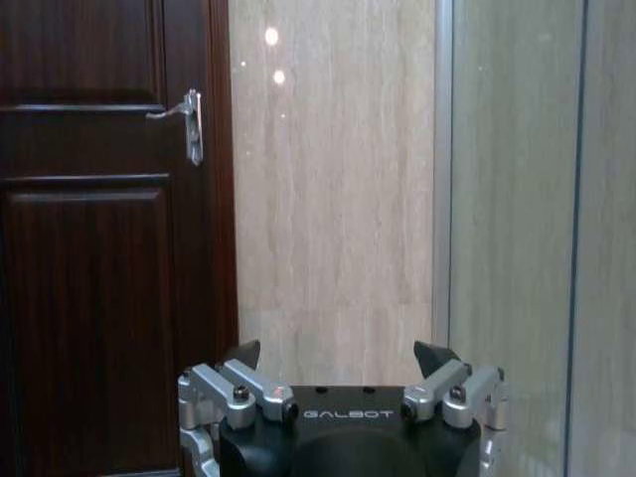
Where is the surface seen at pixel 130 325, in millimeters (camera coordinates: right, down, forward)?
(-522, 163, 869)

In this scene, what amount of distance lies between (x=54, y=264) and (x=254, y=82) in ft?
2.110

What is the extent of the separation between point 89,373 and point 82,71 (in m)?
0.600

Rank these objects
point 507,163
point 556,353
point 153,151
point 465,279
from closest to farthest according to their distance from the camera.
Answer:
point 556,353 → point 507,163 → point 465,279 → point 153,151

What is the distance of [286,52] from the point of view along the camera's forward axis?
755 mm

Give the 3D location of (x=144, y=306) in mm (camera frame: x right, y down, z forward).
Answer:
(-483, 125, 868)

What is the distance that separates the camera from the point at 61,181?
32.46 inches

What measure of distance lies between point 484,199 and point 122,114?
2.899 feet

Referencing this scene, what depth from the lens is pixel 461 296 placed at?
2.376ft

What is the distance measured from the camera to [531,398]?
52.3 centimetres

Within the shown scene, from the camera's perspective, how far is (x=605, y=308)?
0.414 m

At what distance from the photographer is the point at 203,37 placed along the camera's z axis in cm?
73.7

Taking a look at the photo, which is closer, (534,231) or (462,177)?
(534,231)

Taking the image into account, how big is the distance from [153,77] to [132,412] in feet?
2.256

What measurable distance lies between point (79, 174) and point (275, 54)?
0.565 meters

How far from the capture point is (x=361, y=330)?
0.805 metres

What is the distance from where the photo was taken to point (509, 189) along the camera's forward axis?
57.6cm

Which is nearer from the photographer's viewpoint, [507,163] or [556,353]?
[556,353]

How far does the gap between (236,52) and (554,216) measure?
0.683m

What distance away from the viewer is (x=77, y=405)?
0.877 meters

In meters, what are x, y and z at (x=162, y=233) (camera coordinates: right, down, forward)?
(-0.427, -0.025, 0.854)

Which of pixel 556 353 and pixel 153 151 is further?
pixel 153 151

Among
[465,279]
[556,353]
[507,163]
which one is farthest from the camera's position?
[465,279]
